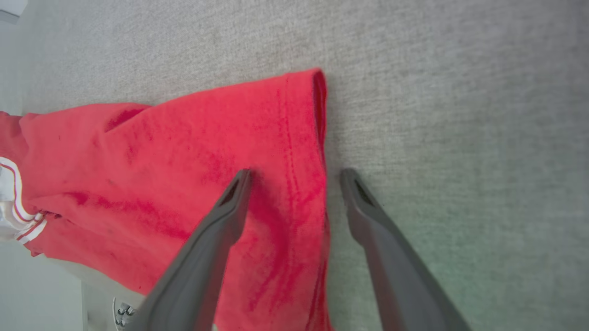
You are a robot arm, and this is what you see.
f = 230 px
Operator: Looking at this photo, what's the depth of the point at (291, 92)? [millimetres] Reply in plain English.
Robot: That's 93 millimeters.
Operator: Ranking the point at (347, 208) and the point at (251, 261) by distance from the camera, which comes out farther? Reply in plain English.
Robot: That's the point at (251, 261).
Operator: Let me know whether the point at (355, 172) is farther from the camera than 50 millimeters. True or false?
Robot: True
